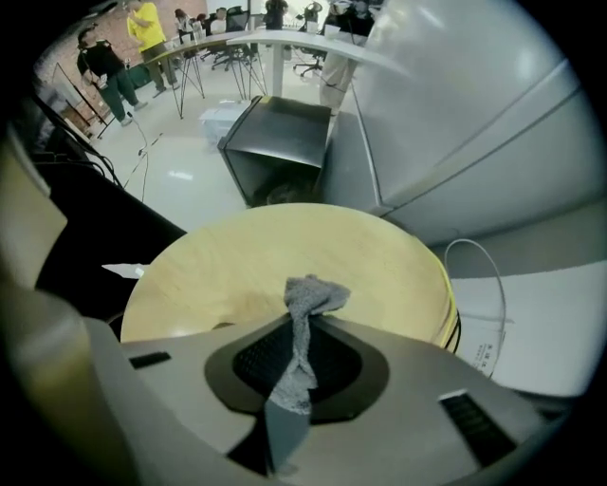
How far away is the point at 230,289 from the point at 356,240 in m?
0.157

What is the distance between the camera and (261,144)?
46.2 cm

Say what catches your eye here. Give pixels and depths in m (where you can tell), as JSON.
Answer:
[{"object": "round wooden table", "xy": [237, 267], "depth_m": 0.148}, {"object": "grey cloth", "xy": [312, 297], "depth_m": 0.096}, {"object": "white wall panel", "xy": [512, 322]}]

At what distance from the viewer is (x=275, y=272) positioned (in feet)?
0.500

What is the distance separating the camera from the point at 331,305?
0.099 m

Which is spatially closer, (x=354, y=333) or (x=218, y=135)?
(x=354, y=333)

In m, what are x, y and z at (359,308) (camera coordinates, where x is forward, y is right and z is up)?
(0.157, 0.069, -0.082)

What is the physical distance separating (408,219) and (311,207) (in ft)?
0.733

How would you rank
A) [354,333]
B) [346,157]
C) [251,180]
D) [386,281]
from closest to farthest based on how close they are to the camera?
[354,333], [386,281], [346,157], [251,180]

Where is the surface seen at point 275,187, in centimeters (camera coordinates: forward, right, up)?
(65.1, -13.1, 25.6)

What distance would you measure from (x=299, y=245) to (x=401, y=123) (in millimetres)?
253

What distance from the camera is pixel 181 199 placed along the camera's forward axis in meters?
0.859

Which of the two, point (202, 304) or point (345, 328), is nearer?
point (345, 328)

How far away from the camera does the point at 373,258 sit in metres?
0.172

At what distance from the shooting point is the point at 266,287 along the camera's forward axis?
5.82 inches

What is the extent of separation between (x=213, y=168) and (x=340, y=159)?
38.80 inches

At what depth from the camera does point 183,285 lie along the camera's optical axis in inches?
5.24

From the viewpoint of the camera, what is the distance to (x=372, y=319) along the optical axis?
0.156m
